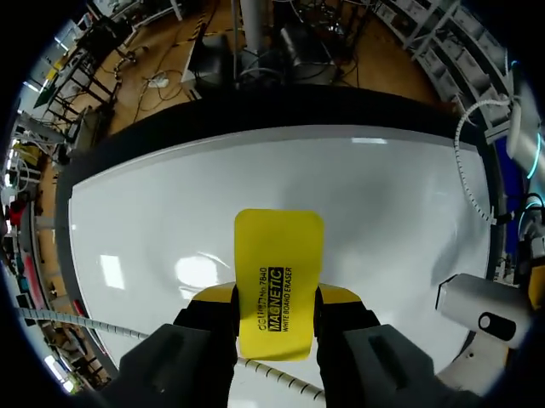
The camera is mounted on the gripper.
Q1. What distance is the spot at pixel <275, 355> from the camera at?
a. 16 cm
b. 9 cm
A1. b

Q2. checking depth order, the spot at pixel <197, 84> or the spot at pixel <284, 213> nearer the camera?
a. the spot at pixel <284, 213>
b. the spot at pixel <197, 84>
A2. a

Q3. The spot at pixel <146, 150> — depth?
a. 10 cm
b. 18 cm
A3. b

